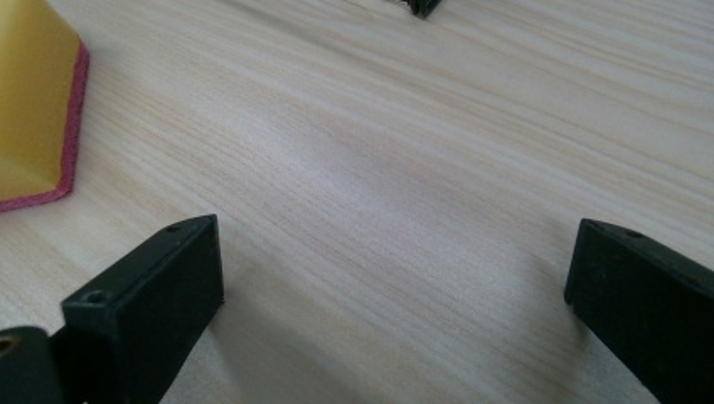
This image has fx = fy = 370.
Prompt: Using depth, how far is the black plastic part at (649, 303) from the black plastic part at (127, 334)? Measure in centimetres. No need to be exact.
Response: 10

